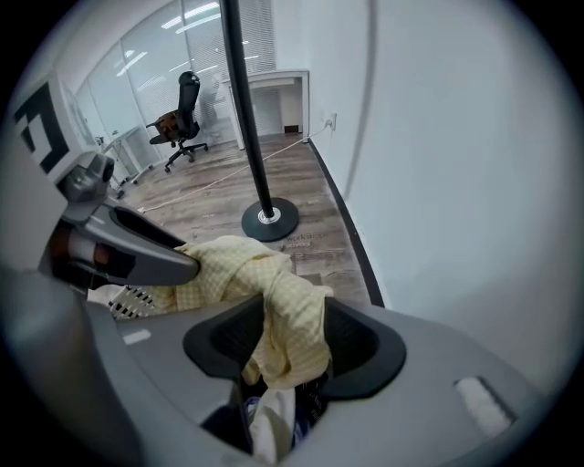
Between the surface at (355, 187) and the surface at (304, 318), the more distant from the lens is the surface at (355, 187).
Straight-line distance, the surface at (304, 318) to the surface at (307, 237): 53cm.
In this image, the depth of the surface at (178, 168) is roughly 131cm.
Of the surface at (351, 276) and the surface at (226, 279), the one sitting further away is the surface at (351, 276).
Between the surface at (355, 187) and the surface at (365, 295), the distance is 41cm.
